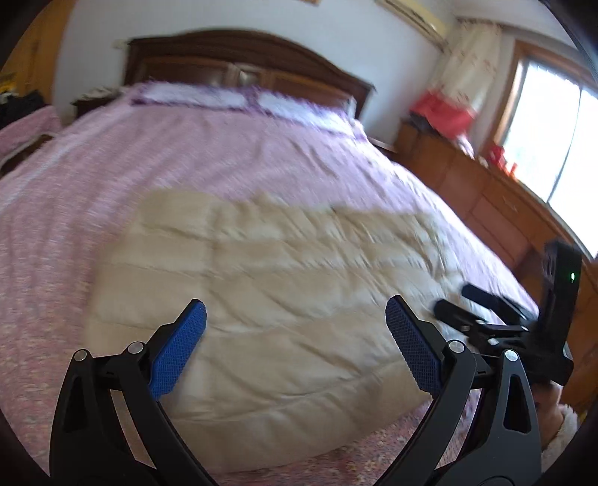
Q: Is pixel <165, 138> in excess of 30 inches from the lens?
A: No.
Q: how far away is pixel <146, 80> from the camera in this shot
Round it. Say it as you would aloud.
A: Forty-two inches.
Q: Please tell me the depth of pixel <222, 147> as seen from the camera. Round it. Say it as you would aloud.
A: Twenty-one inches.
